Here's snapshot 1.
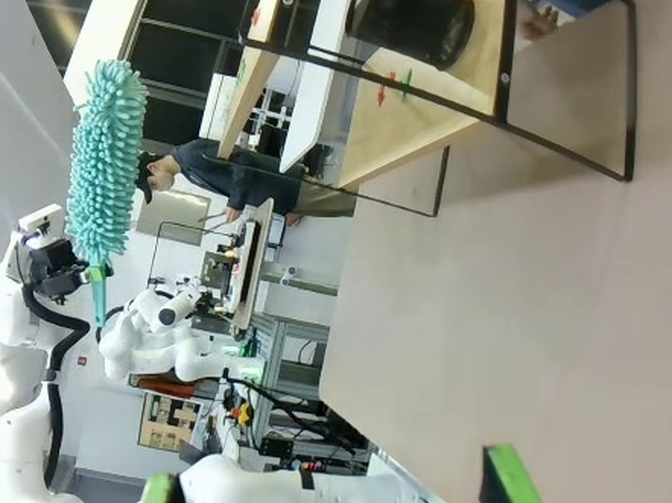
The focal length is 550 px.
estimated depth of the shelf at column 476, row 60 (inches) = 17.7
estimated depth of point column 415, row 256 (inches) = 34.3
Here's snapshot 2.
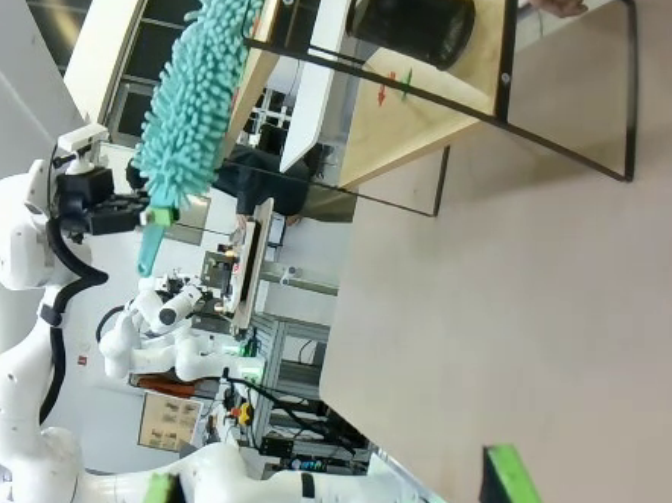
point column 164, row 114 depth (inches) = 23.8
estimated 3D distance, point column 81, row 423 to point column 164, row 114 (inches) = 202.4
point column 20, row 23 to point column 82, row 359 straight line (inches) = 136.2
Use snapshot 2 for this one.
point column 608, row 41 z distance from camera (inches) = 20.1
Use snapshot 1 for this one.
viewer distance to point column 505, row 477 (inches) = 4.4
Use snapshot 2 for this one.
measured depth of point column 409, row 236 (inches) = 35.7
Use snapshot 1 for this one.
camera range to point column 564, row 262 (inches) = 20.7
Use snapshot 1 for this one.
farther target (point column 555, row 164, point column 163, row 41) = point column 163, row 41
